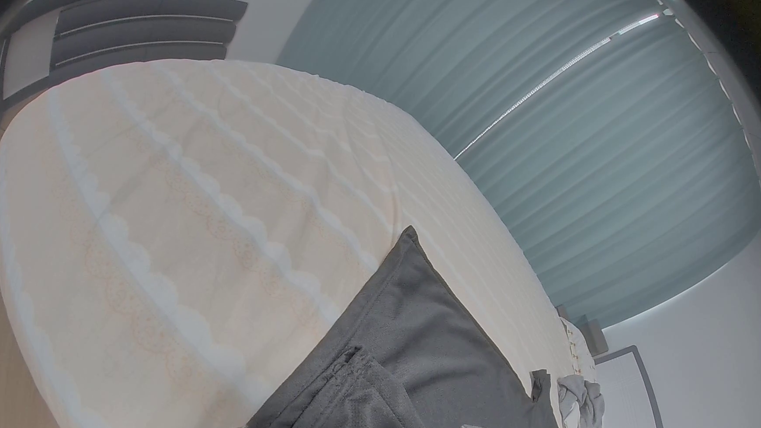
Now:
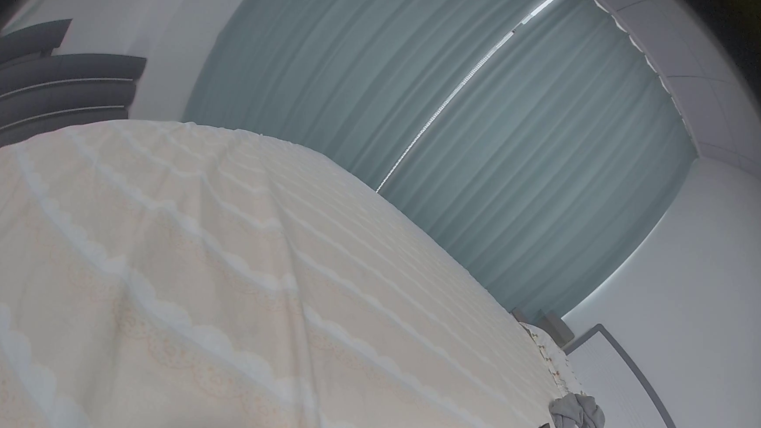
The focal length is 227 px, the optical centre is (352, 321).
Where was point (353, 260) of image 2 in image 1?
[428, 196]
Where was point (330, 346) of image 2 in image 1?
[411, 225]
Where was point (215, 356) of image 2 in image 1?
[364, 203]
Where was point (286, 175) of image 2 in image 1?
[386, 130]
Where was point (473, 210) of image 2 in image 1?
[542, 198]
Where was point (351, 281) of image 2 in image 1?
[425, 205]
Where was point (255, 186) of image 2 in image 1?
[369, 134]
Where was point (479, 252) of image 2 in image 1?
[540, 239]
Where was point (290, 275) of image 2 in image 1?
[395, 186]
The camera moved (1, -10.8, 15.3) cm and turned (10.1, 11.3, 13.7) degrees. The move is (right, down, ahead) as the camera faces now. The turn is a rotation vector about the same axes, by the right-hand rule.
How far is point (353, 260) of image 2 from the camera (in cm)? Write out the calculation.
In image 1: (428, 196)
Lens distortion: too large to triangulate
Estimated depth ≈ 29.9 cm
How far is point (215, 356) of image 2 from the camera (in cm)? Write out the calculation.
In image 1: (364, 203)
Lens distortion: too large to triangulate
Estimated depth ≈ 11.1 cm
